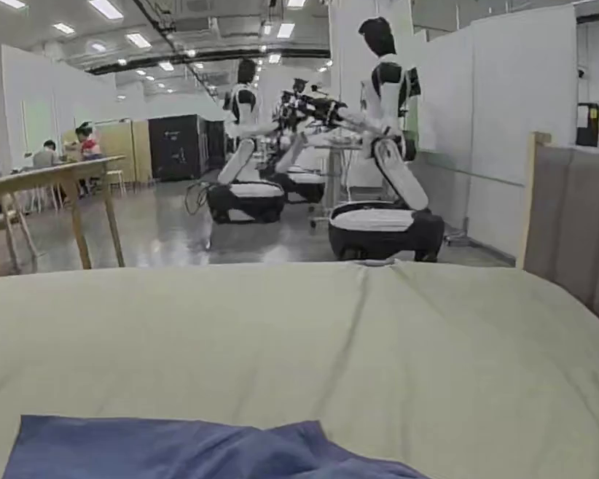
Which is further off, the surface at (x=309, y=208) or the surface at (x=424, y=442)? -> The surface at (x=309, y=208)
In terms of distance to the camera, which is greater: the surface at (x=125, y=443) or the surface at (x=423, y=201)? -> The surface at (x=423, y=201)
Which is nearer to us in this shot, the surface at (x=318, y=434) or the surface at (x=48, y=254)? -> The surface at (x=318, y=434)
distance camera the surface at (x=535, y=357) -> 22.8 in
How far off is the surface at (x=424, y=442) from the surface at (x=318, y=434)? -> 4.7 in
